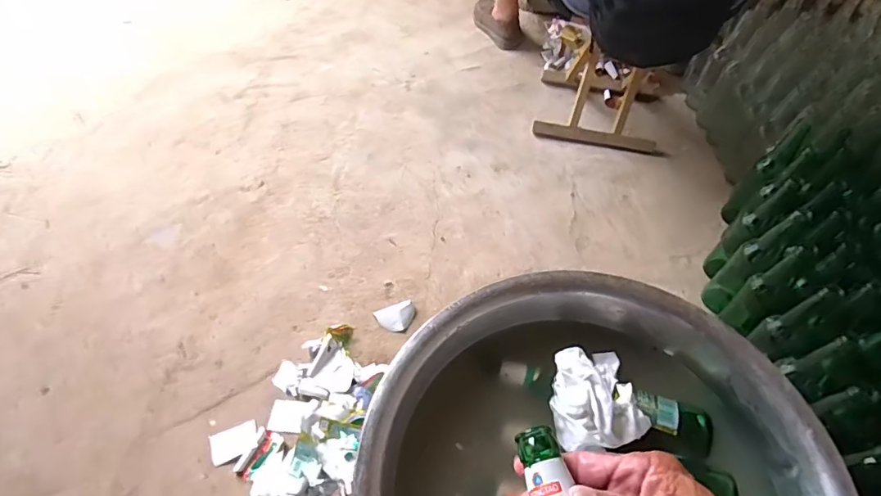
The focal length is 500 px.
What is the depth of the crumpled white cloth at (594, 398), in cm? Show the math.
Opposite edges: (580, 347), (580, 450)
Physical size ≈ 11.4 cm
Apparent size = 450 − 347 = 103 px
Distance = focal length × physical size / apparent size = 500 × 11.4 / 103 = 55.3 cm
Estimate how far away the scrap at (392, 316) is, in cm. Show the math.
Opposite edges: (376, 322), (415, 308)
Physical size ≈ 7.5 cm
Apparent size = √((415 − 376)² + (322 − 308)²) = 41 px
Distance = focal length × physical size / apparent size = 500 × 7.5 / 41 = 91.5 cm
